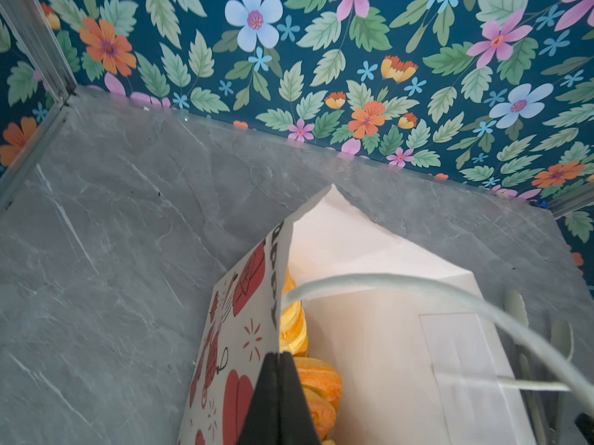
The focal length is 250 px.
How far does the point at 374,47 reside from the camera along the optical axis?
0.419 meters

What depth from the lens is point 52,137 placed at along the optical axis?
1.294 ft

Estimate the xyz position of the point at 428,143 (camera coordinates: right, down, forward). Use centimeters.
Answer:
(28.7, -16.2, 57.0)

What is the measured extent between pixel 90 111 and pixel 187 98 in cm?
17.1

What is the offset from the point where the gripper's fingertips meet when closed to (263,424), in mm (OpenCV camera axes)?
(-1, -4, -31)

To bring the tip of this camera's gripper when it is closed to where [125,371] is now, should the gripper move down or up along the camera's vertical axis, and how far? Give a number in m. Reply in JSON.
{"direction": "down", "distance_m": 0.120}

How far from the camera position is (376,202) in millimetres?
531

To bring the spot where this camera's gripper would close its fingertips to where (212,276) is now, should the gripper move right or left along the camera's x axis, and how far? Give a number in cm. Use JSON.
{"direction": "left", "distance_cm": 12.2}

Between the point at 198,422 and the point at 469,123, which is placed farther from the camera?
the point at 469,123

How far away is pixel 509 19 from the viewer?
1.270ft

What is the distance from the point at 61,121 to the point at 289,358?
0.567 meters

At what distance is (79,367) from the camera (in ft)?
0.913

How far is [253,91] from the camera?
47.8 cm

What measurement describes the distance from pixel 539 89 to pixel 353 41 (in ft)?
1.118

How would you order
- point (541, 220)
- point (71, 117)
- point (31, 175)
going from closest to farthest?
1. point (31, 175)
2. point (71, 117)
3. point (541, 220)

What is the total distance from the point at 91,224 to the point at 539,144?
858 mm

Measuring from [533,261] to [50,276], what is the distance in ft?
2.921

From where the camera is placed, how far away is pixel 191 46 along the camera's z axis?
1.364 ft

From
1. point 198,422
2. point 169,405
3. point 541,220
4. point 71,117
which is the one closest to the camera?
point 198,422

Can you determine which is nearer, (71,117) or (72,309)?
(72,309)

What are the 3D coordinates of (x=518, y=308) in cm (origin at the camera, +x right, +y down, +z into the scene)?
(41.4, 15.2, 49.4)

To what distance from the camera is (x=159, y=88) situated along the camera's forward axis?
18.71 inches

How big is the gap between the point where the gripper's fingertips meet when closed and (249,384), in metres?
0.030

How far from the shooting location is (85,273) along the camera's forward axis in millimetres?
321

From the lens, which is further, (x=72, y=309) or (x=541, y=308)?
(x=541, y=308)

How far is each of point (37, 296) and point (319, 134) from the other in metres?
0.534

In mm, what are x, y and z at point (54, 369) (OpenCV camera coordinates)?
(-285, 162, 271)
